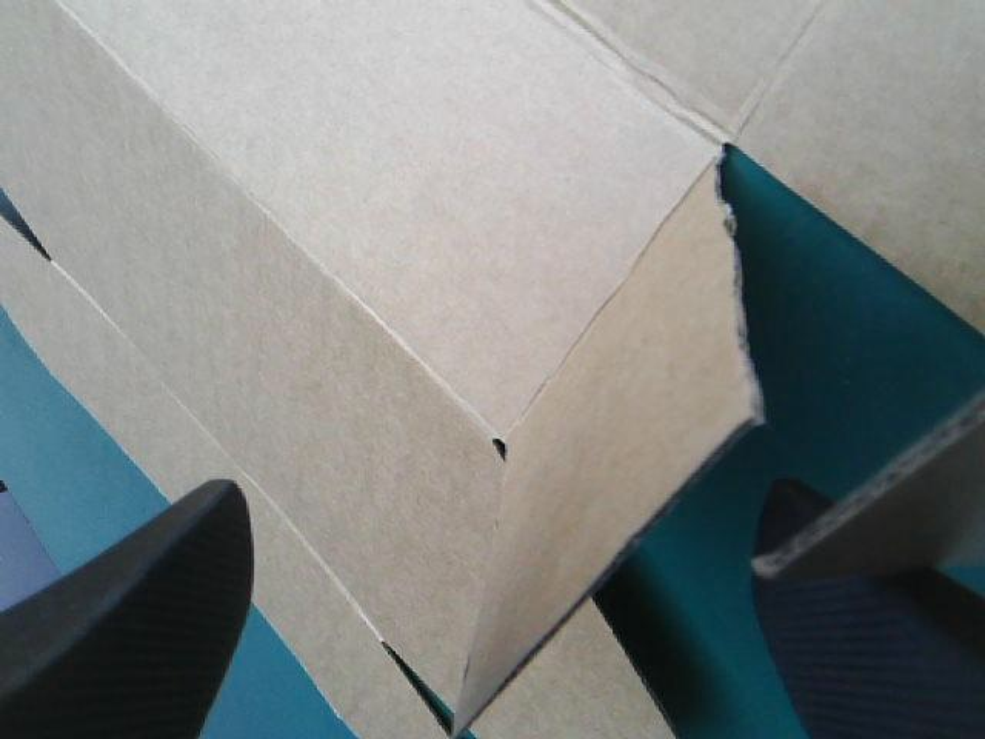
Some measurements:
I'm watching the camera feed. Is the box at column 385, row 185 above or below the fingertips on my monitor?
Above
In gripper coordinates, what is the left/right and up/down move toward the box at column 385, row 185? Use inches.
Left: 1.2 in; up: 1.4 in
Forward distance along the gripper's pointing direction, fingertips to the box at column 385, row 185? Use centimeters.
About 11.2 cm
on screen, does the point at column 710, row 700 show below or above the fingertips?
Below
